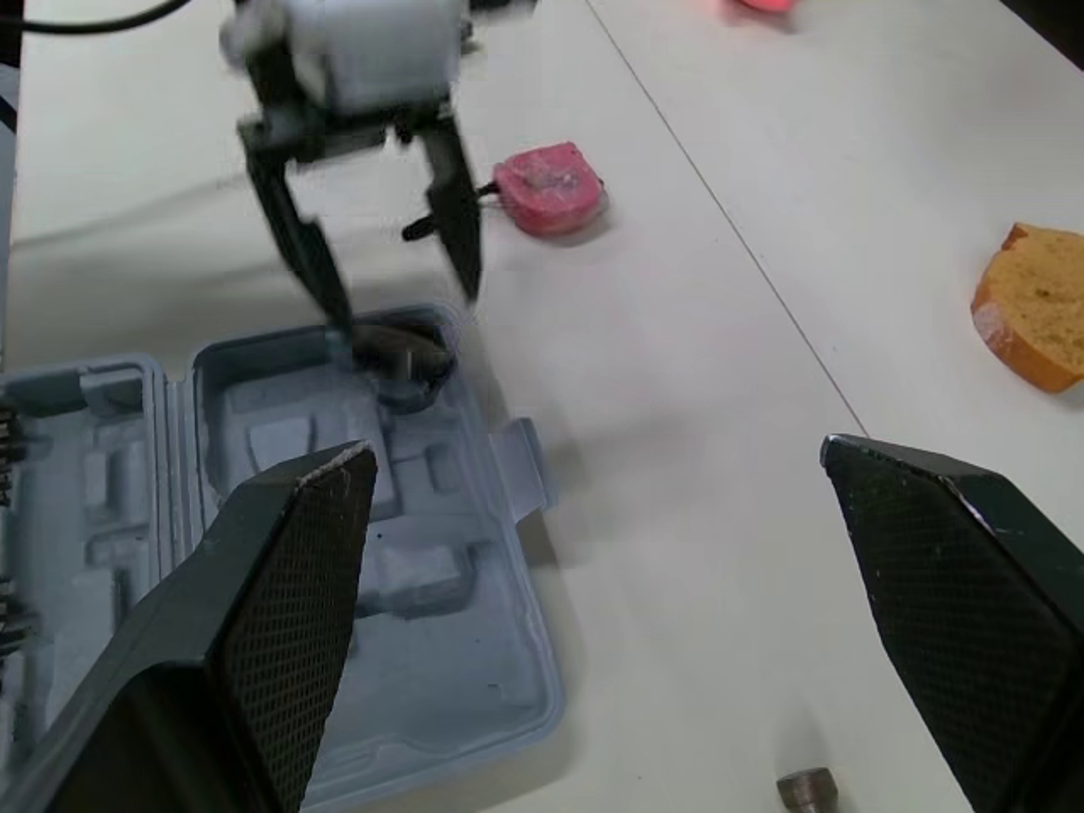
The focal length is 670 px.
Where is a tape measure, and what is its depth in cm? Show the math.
Location: (549, 187)
Edges: (505, 210), (594, 173)
Apparent size = √((594 - 505)² + (210 - 173)²) = 96 px
Actual size ≈ 5.8 cm
Depth = focal length × actual size / apparent size = 670 × 5.8 / 96 = 40.5 cm
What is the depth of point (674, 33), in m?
0.521
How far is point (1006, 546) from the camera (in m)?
0.065
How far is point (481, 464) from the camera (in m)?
0.287
